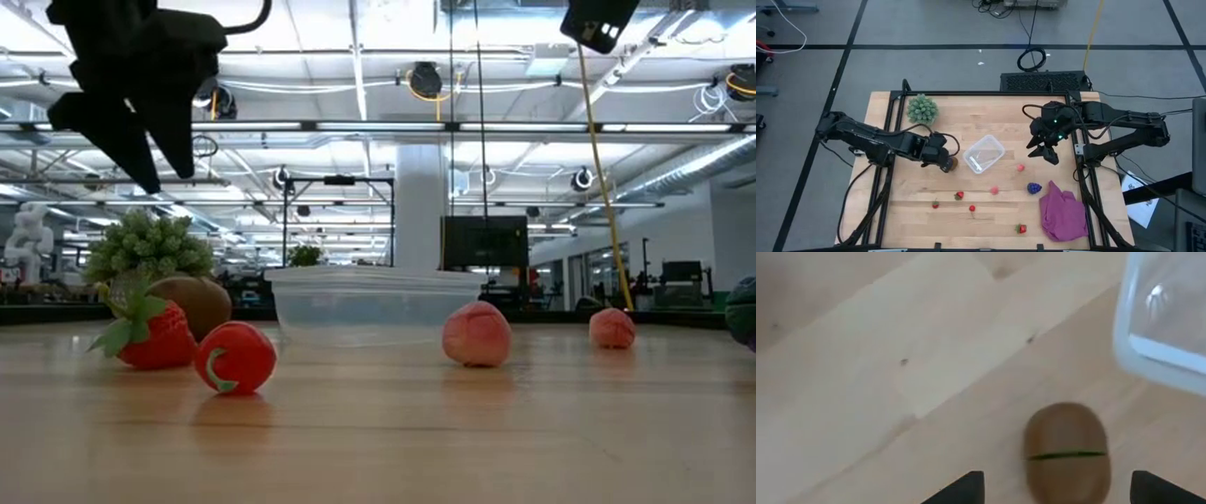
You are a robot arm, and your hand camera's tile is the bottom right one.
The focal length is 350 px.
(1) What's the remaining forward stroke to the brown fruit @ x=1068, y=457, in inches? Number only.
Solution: 3.0
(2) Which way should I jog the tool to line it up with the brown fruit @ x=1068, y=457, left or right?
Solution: right
